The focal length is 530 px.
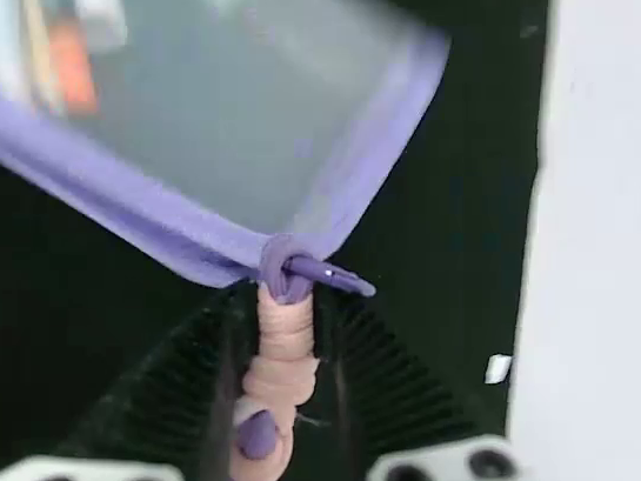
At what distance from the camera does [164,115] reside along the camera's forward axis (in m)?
0.186

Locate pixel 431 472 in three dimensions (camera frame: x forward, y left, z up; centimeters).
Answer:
(6.0, -1.2, -2.5)

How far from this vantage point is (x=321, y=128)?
213 mm

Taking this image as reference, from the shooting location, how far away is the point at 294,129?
209 millimetres

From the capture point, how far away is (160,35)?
0.608 ft

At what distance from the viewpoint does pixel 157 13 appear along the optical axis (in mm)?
184

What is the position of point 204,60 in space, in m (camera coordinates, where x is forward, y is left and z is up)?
(0.193, 0.042, 0.065)

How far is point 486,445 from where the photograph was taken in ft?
0.210

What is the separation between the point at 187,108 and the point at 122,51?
0.028m

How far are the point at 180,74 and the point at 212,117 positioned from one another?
0.059 ft

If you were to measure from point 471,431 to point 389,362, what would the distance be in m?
0.015

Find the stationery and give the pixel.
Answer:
[62, 33]

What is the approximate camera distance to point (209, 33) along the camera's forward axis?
0.194 meters

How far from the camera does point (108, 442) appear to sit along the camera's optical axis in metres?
0.065
